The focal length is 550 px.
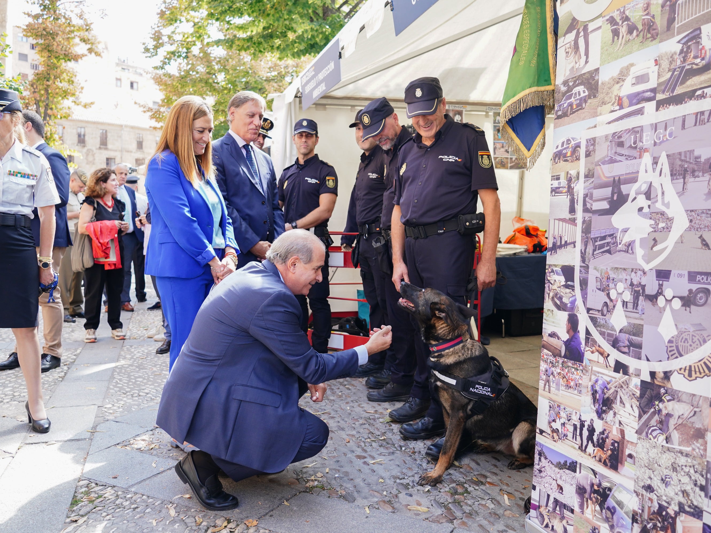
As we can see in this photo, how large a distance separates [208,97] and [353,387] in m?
16.8

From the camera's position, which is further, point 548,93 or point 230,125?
point 230,125

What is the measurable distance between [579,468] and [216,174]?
9.82 feet

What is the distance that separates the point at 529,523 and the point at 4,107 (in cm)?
379

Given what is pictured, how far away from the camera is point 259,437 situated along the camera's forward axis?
2.57 metres

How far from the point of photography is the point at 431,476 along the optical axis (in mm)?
3011

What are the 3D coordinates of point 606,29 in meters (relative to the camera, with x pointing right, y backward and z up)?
(0.95, -2.10, 0.90)

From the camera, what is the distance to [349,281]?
23.2 ft

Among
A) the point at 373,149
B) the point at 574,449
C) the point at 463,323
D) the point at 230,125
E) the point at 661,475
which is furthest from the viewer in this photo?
the point at 373,149

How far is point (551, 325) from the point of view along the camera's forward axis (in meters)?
2.40

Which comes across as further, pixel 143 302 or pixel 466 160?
pixel 143 302

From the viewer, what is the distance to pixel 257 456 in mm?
2576

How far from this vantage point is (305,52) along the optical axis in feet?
37.5

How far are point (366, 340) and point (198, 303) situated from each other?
253cm

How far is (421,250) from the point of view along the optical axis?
3754 mm

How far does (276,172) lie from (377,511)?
16.6 feet

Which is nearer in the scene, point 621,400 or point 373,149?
point 621,400

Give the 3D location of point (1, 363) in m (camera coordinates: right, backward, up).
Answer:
(-3.32, -5.03, -0.91)

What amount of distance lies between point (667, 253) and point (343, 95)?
5.52m

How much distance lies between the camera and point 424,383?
4003 mm

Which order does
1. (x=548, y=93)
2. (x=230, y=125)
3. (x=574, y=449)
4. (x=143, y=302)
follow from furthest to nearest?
(x=143, y=302) → (x=230, y=125) → (x=548, y=93) → (x=574, y=449)

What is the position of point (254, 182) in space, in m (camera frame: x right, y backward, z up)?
(-0.77, -4.14, 0.64)

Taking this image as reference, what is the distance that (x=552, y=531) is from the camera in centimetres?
238
